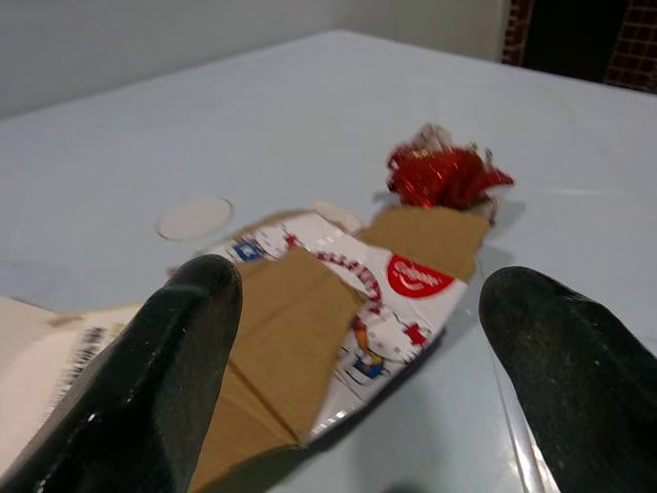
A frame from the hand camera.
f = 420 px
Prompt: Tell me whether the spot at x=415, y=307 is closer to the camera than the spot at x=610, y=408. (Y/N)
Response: N

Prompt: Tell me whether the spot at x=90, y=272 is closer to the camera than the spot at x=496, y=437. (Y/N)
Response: N

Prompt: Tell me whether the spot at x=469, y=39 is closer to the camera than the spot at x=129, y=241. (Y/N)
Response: N

